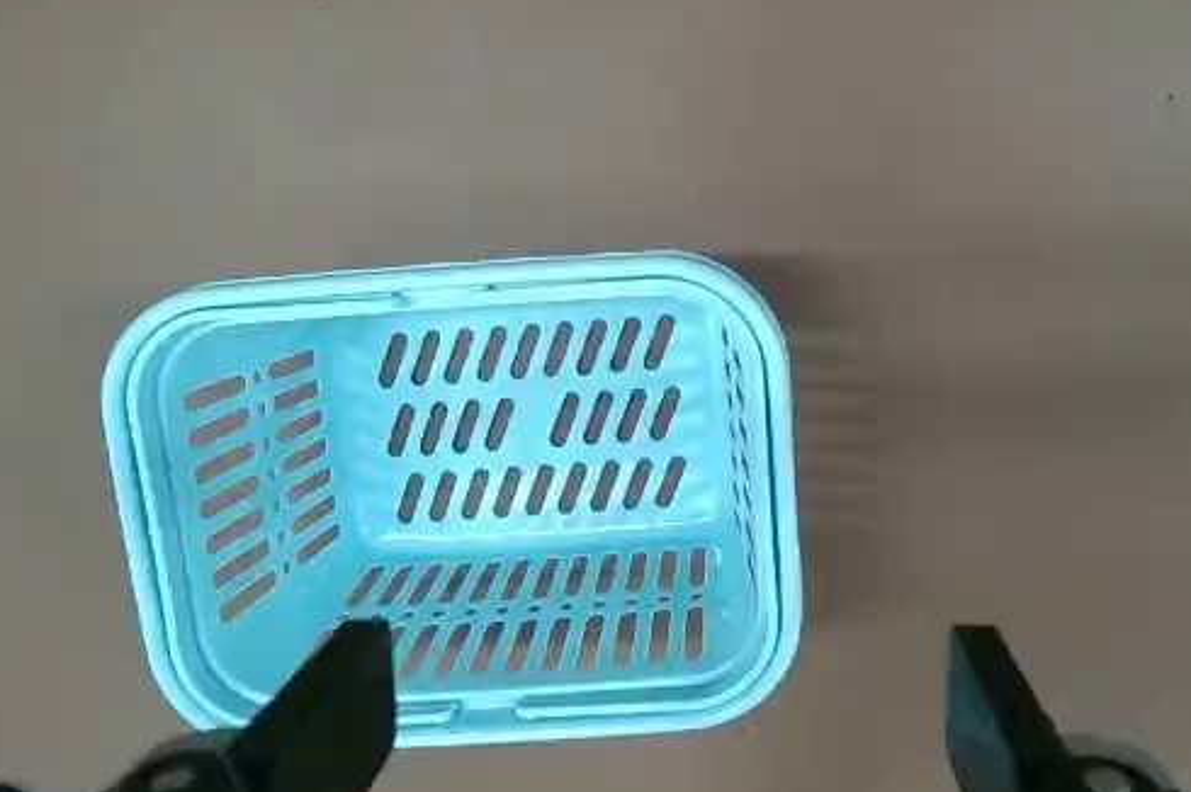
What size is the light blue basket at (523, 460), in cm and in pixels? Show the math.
Real size ≈ 32.3 cm
Edges: (122, 523), (794, 484)
Size in the image = √((794 − 122)² + (523 − 484)²) = 673 px
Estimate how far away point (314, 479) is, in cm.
59.3
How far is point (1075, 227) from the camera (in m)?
0.603
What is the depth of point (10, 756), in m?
0.666
